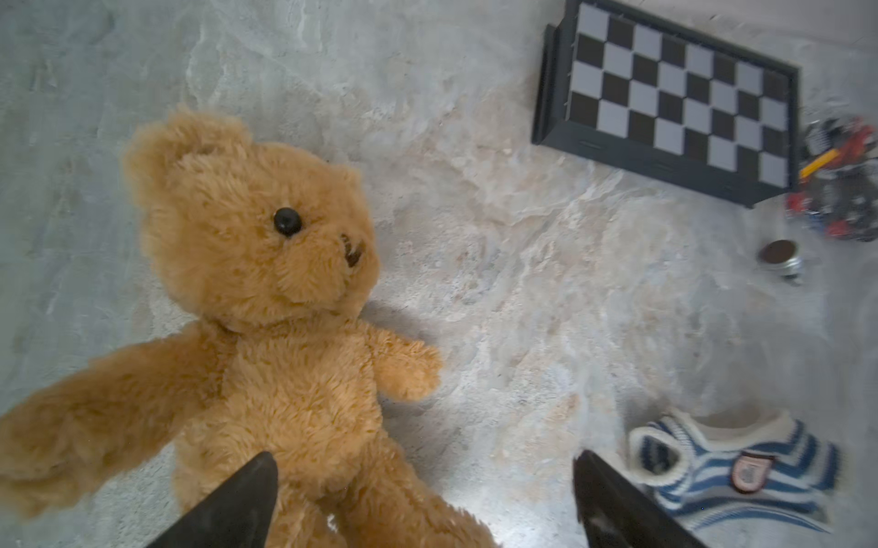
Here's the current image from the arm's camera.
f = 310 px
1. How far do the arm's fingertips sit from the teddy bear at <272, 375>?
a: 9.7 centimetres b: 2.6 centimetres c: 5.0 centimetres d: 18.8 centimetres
a
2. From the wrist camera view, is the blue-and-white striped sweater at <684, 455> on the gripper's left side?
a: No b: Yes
a
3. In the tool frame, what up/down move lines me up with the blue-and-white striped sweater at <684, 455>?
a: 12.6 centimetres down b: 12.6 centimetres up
a
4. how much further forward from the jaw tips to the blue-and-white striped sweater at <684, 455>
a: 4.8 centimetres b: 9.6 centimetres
b
